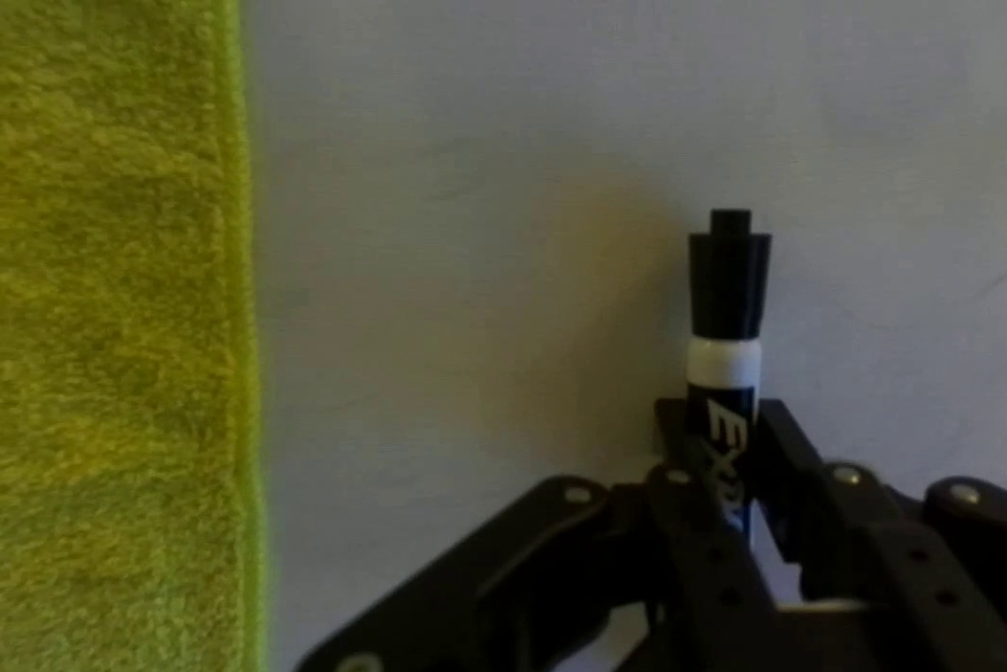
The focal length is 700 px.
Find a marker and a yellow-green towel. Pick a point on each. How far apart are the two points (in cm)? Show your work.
Marker: pixel (730, 252), depth: about 14.8 cm
Yellow-green towel: pixel (118, 362), depth: about 16.8 cm
Difference across the image: about 14.5 cm
Depth difference = 16.8 - 14.8 = 2.0 cm
Distance = sqrt(difference across the image^2 + depth difference^2) = sqrt(14.5^2 + 2.0^2) = 14.6 cm
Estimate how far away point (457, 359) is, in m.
0.175
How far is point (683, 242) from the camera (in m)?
0.173
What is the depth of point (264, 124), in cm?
16.4
